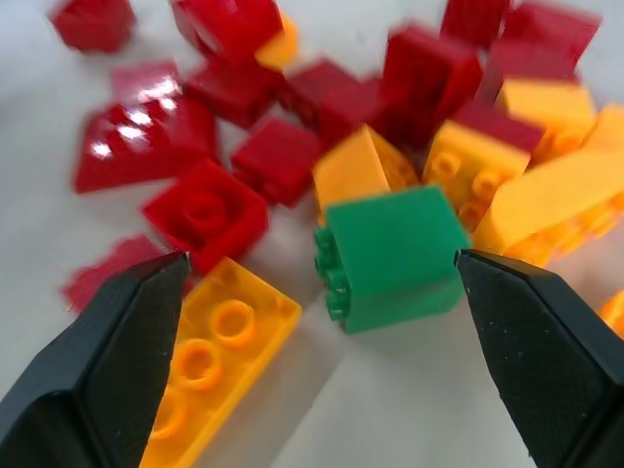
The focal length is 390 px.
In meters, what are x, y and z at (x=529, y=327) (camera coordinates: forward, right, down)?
(0.072, 0.040, 0.017)

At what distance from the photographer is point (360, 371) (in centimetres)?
12.4

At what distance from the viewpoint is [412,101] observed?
16.5cm

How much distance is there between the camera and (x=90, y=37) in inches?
8.43

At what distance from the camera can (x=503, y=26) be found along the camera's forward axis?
20.3 centimetres

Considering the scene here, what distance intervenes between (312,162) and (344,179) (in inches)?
0.83

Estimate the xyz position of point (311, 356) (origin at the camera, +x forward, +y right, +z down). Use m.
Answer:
(0.126, 0.000, 0.039)

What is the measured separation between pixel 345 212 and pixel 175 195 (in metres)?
0.062

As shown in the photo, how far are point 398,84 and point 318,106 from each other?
0.117ft

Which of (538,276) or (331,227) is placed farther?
(331,227)

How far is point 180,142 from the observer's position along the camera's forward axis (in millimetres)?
159

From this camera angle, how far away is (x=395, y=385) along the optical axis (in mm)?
121

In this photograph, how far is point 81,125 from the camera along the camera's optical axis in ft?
0.622

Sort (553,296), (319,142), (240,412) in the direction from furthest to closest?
(319,142)
(240,412)
(553,296)

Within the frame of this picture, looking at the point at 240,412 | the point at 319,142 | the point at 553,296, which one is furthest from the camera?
the point at 319,142

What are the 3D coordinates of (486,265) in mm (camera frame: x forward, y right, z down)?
(89, 40, 7)

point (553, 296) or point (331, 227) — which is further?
point (331, 227)

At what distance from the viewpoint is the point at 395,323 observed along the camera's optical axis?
0.131 meters

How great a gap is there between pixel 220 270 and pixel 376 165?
63 mm

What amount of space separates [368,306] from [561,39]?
0.158 m

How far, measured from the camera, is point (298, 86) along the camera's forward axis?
183 mm

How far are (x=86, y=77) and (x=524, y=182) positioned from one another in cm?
22.7

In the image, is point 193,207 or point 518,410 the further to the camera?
point 193,207
